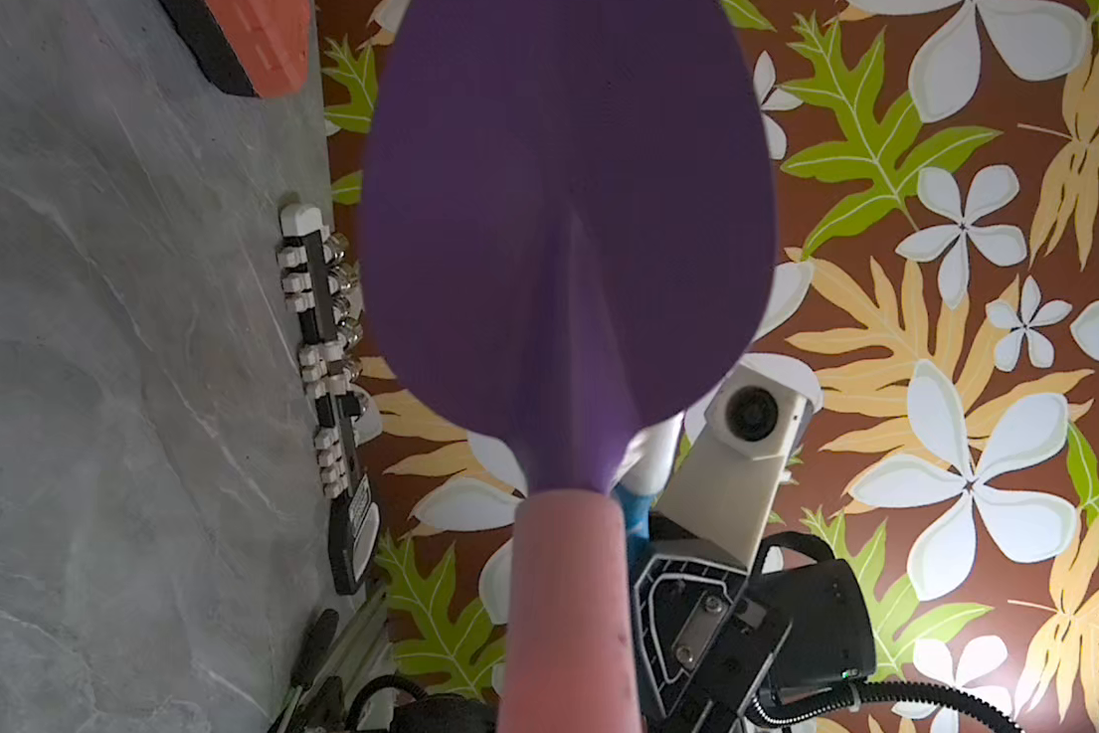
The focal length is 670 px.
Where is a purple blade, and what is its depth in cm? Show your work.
Pixel: (566, 157)
Edges: (366, 182), (772, 182)
Span in pixels = 772 - 366 = 406 px
Real span ≈ 6.8 cm
Distance = focal length · real span / span in pixels = 670 · 6.8 / 406 = 11.2 cm
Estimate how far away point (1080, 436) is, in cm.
78.4
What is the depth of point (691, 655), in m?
0.25
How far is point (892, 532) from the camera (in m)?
0.79
